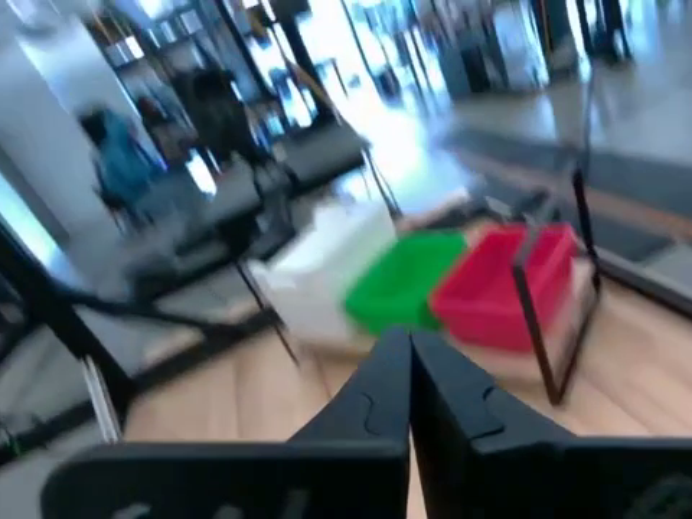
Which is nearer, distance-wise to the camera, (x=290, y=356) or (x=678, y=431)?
(x=678, y=431)

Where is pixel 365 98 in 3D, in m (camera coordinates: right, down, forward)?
(0.211, -1.700, 4.947)

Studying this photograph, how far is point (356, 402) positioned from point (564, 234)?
50.4 centimetres

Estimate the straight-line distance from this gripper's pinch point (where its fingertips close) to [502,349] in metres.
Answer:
0.43

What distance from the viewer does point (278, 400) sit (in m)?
0.66

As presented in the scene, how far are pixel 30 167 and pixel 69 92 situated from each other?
0.81 m

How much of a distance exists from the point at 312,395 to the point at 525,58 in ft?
16.03

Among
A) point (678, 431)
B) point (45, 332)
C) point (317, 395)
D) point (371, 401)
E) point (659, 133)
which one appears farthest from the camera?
point (659, 133)

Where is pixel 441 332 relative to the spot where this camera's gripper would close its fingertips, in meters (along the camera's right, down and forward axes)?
(0.102, 0.069, 0.456)

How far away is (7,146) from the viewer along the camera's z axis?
14.409 feet

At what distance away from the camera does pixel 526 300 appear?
1.348 ft

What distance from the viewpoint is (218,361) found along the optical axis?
827 mm

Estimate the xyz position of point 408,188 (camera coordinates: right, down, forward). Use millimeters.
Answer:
(473, -533, 3488)

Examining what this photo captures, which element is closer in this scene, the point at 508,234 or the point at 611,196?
the point at 508,234

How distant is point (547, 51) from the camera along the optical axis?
446.8 centimetres

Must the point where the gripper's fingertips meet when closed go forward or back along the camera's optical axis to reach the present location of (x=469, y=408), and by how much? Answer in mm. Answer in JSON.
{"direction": "back", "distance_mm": 43}

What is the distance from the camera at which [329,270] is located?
0.59m

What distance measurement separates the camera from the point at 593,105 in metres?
3.66

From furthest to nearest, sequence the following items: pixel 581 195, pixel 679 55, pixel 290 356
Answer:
pixel 679 55 → pixel 290 356 → pixel 581 195

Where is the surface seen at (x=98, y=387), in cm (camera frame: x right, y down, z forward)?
(-40.1, 20.8, 76.9)

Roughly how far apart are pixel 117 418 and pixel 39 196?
4.68 meters

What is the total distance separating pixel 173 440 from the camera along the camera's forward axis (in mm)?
722

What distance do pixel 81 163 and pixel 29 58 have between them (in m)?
0.96

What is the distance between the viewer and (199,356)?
83.9 centimetres

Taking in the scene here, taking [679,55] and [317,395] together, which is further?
[679,55]

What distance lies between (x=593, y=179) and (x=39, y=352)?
276.7cm

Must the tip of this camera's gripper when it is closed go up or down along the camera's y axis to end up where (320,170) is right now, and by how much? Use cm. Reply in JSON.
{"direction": "up", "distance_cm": 22.9}
